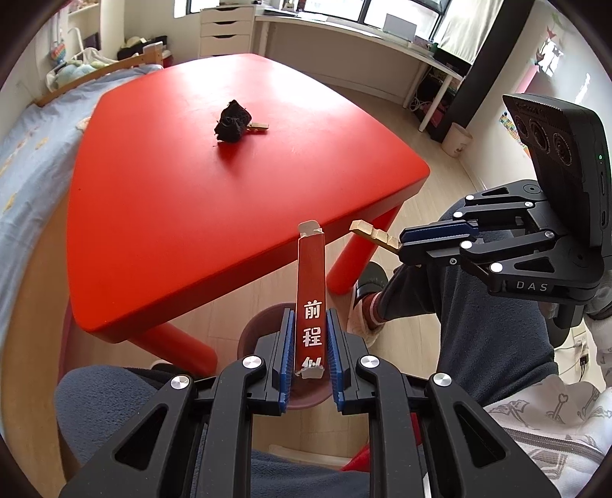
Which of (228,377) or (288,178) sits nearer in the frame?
(228,377)

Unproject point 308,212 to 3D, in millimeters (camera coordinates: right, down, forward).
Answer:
(-1, -47, 231)

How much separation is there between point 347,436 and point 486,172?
1704 mm

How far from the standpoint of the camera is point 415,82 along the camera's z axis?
1483 mm

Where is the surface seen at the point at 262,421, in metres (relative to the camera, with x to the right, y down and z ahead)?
(-0.119, 0.417, 0.497)

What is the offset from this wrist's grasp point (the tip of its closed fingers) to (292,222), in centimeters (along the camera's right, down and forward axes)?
(-1.6, -6.9, 9.0)

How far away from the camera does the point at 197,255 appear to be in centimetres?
18.6

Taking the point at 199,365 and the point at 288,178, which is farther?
the point at 199,365

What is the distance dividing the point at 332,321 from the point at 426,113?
1.923 metres

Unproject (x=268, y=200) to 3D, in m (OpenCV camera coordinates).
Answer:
(-0.041, -0.060, 0.230)

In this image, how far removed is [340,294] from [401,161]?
479 mm

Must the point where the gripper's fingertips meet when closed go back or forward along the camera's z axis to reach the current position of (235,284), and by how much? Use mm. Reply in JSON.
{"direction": "forward", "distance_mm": 80}

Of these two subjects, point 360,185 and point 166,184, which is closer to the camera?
point 166,184

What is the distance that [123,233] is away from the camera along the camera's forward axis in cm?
18.0

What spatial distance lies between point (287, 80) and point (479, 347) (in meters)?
0.604

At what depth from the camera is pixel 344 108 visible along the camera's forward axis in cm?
37.9

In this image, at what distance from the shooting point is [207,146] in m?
0.259

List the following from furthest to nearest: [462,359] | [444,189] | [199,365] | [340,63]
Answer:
[340,63], [444,189], [199,365], [462,359]

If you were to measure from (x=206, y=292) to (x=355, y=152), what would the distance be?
262 millimetres

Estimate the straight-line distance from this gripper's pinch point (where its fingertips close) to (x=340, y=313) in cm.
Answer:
58.0

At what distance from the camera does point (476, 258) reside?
0.375ft

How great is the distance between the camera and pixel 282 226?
21.7cm

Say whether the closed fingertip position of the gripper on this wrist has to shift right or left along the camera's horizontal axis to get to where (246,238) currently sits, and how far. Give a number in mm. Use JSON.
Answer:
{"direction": "left", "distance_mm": 55}

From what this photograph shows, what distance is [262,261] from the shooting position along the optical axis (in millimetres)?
209

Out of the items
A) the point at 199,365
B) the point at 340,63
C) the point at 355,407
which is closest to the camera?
the point at 355,407

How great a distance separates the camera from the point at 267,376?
74mm

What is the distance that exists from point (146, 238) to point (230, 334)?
1.562ft
